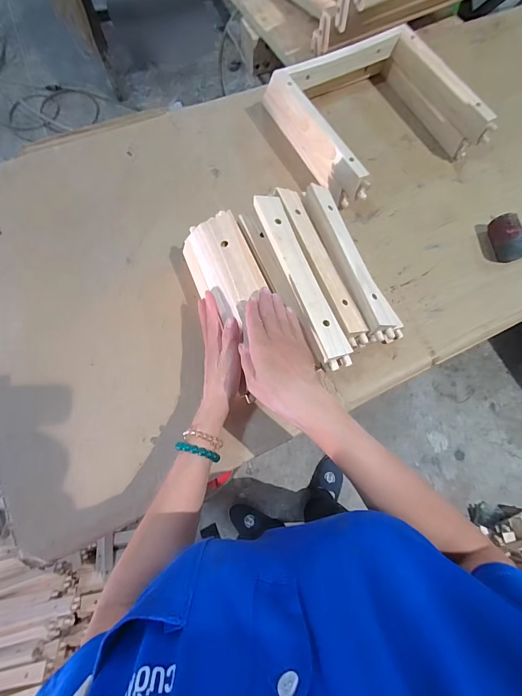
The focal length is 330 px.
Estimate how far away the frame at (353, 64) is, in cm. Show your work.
Edge pixels: (293, 148), (458, 76)
Real size ≈ 33.2 cm
Apparent size = √((458 - 293)² + (148 - 76)²) = 180 px
Depth = focal length · real size / apparent size = 330 · 33.2 / 180 = 60.9 cm
